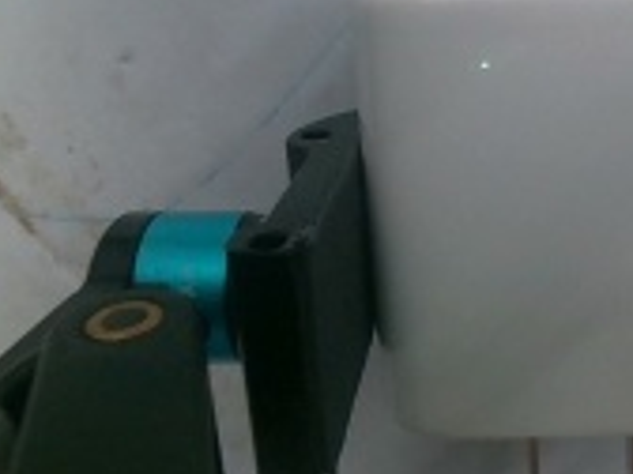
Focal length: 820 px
So how far away from us is pixel (43, 28) in this picture? -> It's roughly 11.4 cm from the lens.
Between pixel (88, 54) and the charger near (589, 205), which is further from where the shot was taken? -> Pixel (88, 54) is further away.
Depth of pixel (503, 73) from the viewer? -> Approximately 7.2 cm.
Looking at this photo, would you say pixel (593, 468) is nearer to the camera than pixel (261, 332)? -> No
How far from the camera would you say pixel (231, 92) is? -> Approximately 11.1 cm.
